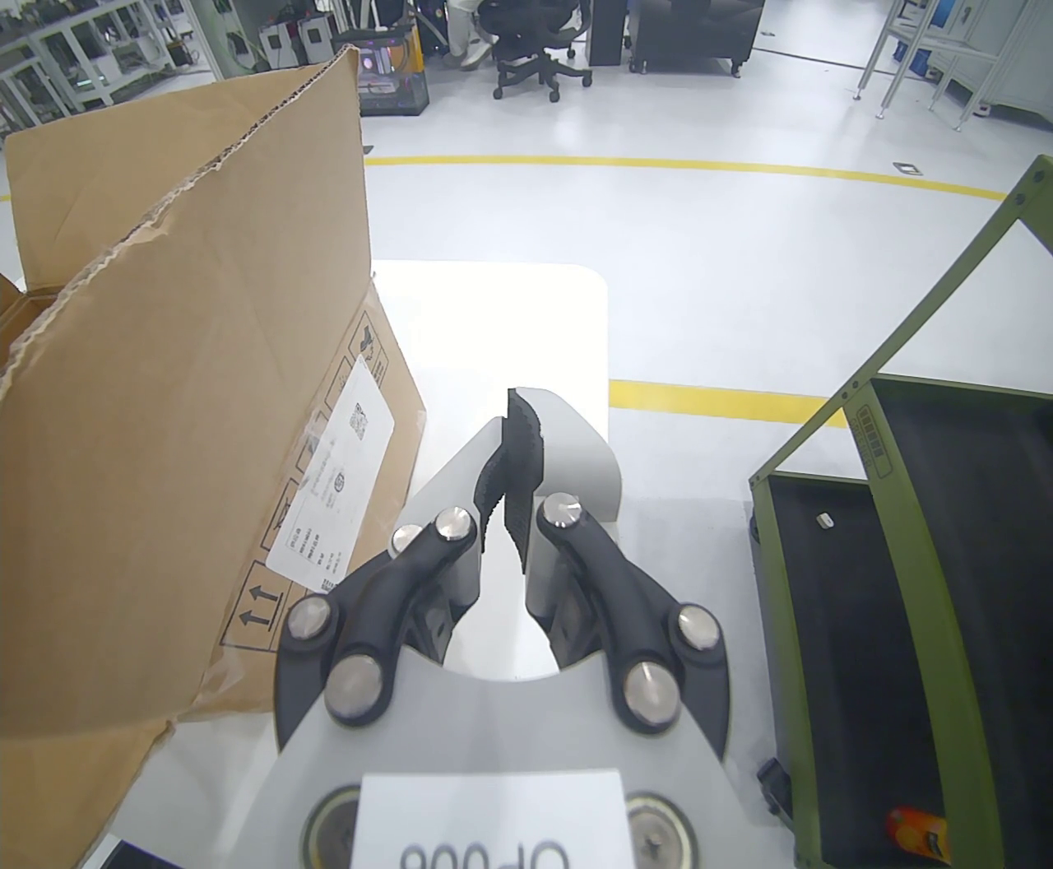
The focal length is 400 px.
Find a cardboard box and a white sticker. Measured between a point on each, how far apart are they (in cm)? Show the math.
Cardboard box: pixel (184, 354), depth ≈ 9.9 cm
White sticker: pixel (319, 529), depth ≈ 21.6 cm
Offset in the image plane ≈ 7.8 cm
Depth offset = 21.6 - 9.9 = 11.7 cm
Straight-line distance = √(offset in the image plane² + depth offset²) = √(7.8² + 11.7²) = 14.1 cm
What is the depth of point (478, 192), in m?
1.817
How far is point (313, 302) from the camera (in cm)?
16.8
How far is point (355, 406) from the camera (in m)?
0.244
